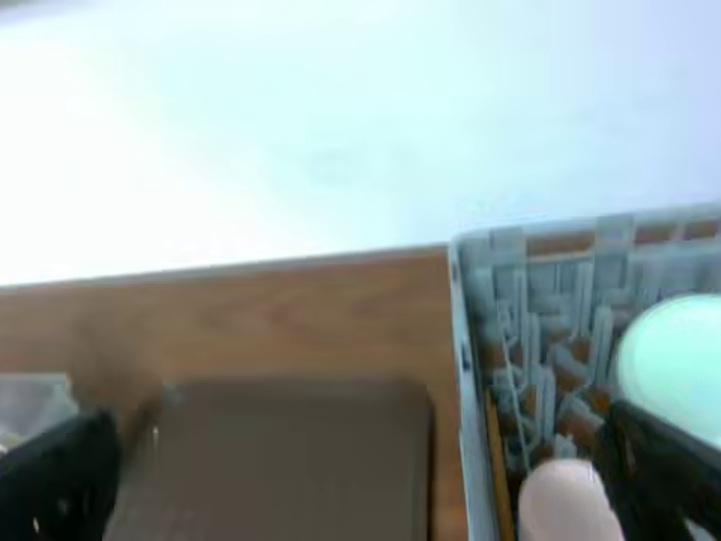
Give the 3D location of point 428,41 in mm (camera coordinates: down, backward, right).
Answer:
(-223, -474, 66)

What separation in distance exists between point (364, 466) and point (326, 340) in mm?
160

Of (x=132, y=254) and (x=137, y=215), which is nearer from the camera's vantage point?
(x=137, y=215)

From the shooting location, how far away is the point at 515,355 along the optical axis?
0.455 metres

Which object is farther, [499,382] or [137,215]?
[137,215]

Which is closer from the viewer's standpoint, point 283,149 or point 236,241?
point 283,149

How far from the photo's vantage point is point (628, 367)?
1.050ft

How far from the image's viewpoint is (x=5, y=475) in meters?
0.066

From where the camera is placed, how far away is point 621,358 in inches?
12.80

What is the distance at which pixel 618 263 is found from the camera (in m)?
0.451

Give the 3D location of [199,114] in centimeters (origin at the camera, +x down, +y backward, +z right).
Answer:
(-17.8, -55.0, -18.5)

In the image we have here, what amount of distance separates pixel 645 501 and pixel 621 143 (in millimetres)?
515

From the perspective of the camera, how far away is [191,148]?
0.578m

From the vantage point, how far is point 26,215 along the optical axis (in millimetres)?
680

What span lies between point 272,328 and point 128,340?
196 millimetres

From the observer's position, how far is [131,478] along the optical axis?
449 mm

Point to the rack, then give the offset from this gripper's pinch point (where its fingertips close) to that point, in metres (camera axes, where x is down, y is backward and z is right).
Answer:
[520, 301], offset (-0.004, -0.388, 0.159)

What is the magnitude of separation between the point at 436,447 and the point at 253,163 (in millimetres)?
377
